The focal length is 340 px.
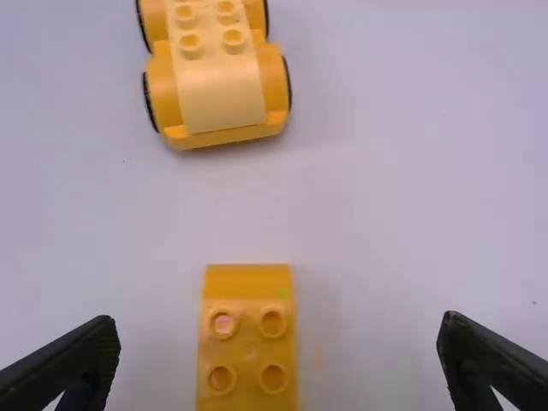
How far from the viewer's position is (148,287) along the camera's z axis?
0.431ft

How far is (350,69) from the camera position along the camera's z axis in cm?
17.8

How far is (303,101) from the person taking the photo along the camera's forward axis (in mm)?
169

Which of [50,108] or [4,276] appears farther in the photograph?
[50,108]

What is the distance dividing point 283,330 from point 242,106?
3.23 inches

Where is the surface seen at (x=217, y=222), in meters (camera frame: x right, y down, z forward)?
(-0.025, 0.005, 0.143)

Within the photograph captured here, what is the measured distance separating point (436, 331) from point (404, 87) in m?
0.12

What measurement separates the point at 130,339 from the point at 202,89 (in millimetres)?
96

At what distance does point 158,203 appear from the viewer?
5.69 inches

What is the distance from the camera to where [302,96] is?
0.17 m

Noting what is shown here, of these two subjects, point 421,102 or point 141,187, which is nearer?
point 141,187

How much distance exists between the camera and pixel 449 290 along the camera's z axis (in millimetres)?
138

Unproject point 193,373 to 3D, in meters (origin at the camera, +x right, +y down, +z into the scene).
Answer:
(-0.029, 0.060, 0.121)

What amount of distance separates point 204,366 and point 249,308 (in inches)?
0.84

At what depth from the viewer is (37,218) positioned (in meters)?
0.14

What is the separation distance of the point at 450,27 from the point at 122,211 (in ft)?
0.68

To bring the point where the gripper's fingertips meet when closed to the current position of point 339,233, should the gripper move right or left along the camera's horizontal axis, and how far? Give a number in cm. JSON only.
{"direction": "right", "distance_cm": 2.7}

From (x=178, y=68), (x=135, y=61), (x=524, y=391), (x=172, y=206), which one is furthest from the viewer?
(x=135, y=61)

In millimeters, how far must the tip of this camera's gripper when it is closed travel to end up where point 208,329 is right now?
22

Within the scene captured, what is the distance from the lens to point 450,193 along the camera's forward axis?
6.08 inches

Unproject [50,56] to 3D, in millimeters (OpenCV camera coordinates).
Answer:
(-115, -78, 170)

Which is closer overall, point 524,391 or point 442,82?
point 524,391

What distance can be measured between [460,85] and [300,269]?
5.29 inches

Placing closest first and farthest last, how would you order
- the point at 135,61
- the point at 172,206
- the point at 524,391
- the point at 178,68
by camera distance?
the point at 524,391
the point at 178,68
the point at 172,206
the point at 135,61

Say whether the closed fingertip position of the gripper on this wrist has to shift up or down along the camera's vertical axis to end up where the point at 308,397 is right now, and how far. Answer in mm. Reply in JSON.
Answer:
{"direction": "down", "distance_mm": 33}

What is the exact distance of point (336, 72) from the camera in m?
0.18

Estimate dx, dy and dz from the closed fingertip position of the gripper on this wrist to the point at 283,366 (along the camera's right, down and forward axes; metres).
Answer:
(0.002, 0.012, 0.005)
